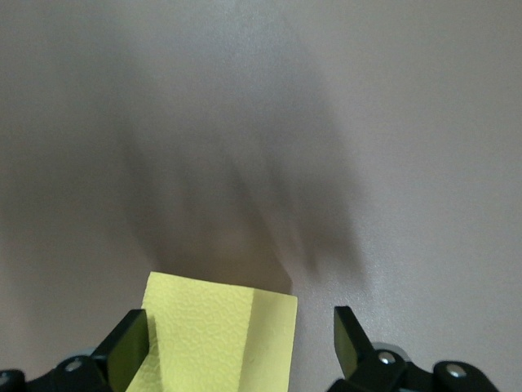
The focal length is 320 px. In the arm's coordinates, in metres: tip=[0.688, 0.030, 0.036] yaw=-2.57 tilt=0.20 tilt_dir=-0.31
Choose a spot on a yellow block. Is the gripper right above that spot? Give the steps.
Yellow block: at (217, 340)
Spot straight below the gripper: (242, 312)
Offset right in the picture ≈ -0.007 m
Offset up in the picture ≈ -0.006 m
Picture right, in the arm's axes = (cos(yaw), sin(yaw)) = (cos(-2.57), sin(-2.57)) = (-0.841, -0.541)
Picture up, in the arm's axes = (-sin(yaw), cos(yaw)) = (0.541, -0.841)
Move = offset right · picture right + offset up · picture up = -0.007 · (-0.841, -0.541) + (-0.006) · (0.541, -0.841) = (0.003, 0.009) m
Target = tip + move = (0.688, 0.030) + (0.003, 0.009) = (0.691, 0.039) m
Distance to move = √(0.003² + 0.009²) = 0.009 m
Lined up (within 0.02 m)? 0.009 < 0.02, so yes
